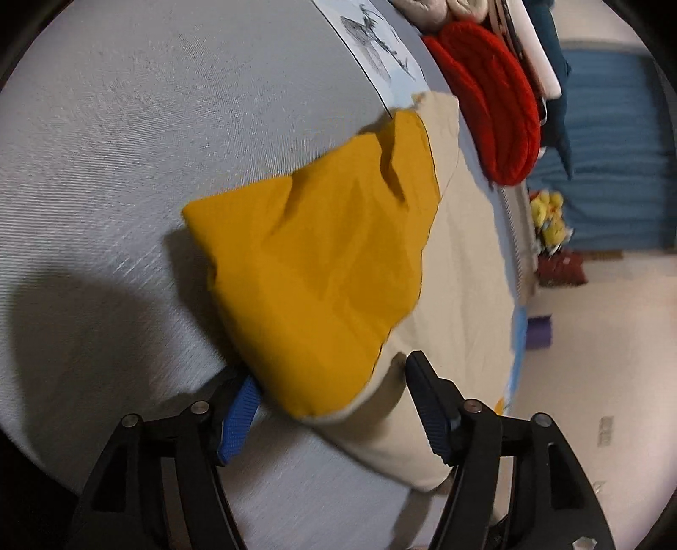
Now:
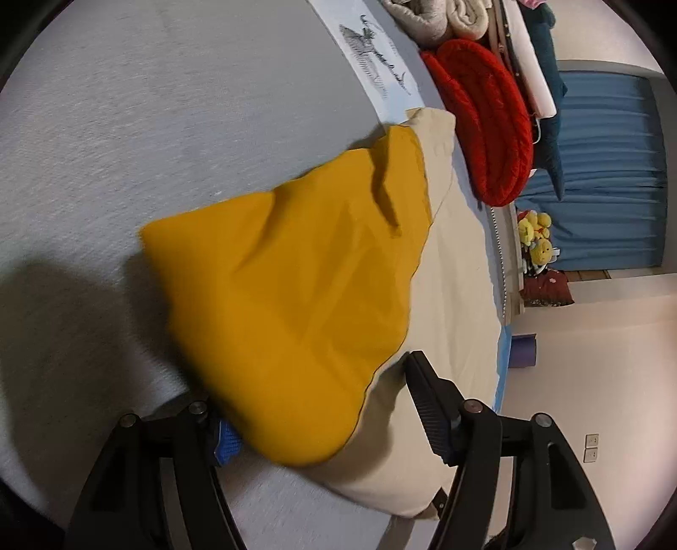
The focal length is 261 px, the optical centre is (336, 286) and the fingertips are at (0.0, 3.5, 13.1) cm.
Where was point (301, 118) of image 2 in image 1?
[311, 108]
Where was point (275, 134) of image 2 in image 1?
[289, 123]
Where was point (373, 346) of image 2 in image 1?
[387, 306]
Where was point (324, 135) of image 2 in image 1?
[334, 122]
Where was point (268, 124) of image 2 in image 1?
[282, 115]
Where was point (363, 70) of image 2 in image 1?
[366, 59]
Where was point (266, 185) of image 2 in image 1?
[285, 169]
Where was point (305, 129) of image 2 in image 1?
[315, 118]
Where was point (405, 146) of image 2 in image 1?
[411, 129]
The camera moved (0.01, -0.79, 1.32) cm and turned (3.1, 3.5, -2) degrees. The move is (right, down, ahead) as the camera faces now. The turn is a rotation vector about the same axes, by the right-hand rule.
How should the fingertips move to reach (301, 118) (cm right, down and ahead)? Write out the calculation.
Match in image 1: (311, 108)
Lens distortion: too large to triangulate
Depth: about 13.4 cm
Right of the camera: about -2.2 cm
Down from the camera: about -10.3 cm
Offset = (right, down, depth) - fingertips = (-2.2, -10.3, 13.4) - (0.0, 3.5, 13.1) = (-2.2, -13.8, 0.3) cm
Would the fingertips close on that exact spot? no
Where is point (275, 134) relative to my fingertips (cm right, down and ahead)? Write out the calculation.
Match in image 1: (289, 123)
Lens distortion: too large to triangulate
Depth: about 11.9 cm
Right of the camera: about -3.3 cm
Down from the camera: about -8.1 cm
Offset = (right, down, depth) - fingertips = (-3.3, -8.1, 11.9) - (0.0, 3.5, 13.1) = (-3.3, -11.6, -1.2) cm
Would the fingertips close on that exact spot? no
